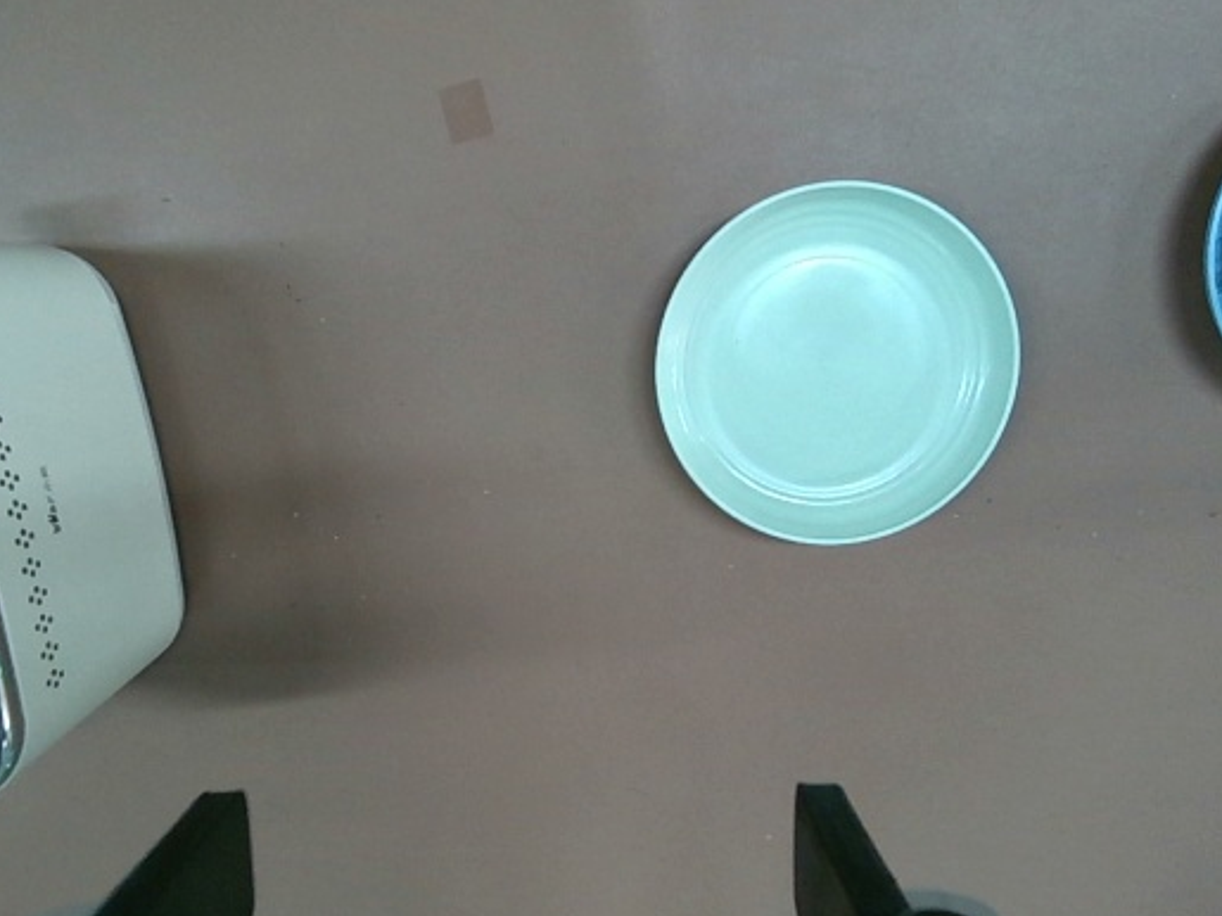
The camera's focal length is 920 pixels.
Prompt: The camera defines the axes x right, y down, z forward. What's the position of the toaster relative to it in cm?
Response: -24.7, 2.9, 40.9

